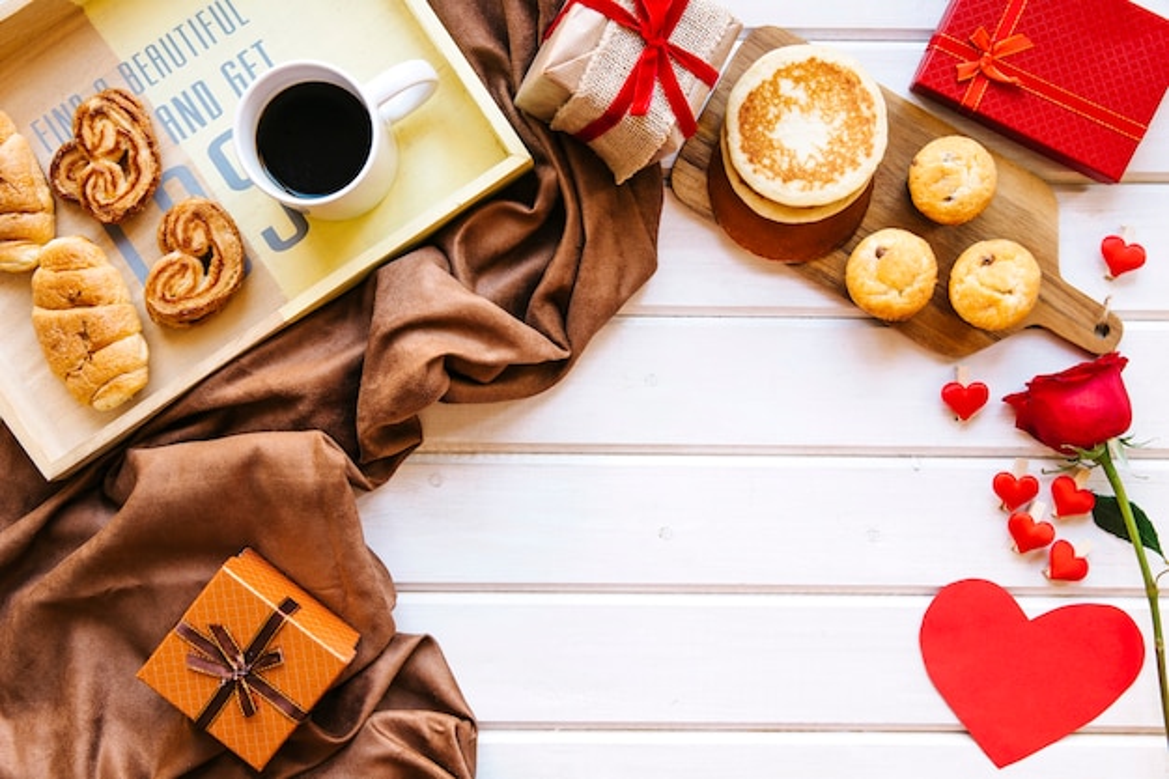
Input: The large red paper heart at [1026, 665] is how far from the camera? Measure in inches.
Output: 39.5in
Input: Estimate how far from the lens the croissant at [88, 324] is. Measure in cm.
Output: 95.0cm
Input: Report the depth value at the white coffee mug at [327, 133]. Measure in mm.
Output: 932mm
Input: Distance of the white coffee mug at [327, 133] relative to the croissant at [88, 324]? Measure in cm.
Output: 17.6cm
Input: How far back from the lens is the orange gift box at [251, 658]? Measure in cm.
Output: 93.1cm
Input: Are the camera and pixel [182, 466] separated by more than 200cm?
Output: no
